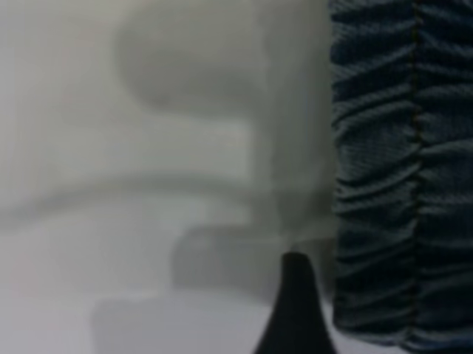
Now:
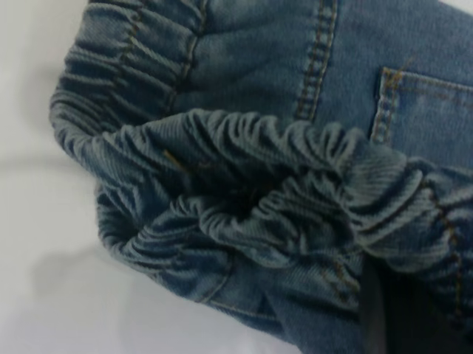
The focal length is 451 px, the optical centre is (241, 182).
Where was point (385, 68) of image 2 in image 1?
out of view
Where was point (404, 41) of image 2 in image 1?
out of view
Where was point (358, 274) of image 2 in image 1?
moved
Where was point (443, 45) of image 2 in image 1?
out of view
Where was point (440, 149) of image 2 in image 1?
out of view
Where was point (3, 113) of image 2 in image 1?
out of view
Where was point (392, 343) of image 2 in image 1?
on the gripper
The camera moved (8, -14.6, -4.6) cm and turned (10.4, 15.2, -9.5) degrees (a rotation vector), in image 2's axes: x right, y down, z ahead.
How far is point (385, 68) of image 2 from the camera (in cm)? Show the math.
In image 1: out of view, so can't triangulate
Estimated depth ≈ 16.7 cm
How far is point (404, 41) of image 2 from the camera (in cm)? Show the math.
In image 1: out of view, so can't triangulate
Estimated depth ≈ 16.8 cm
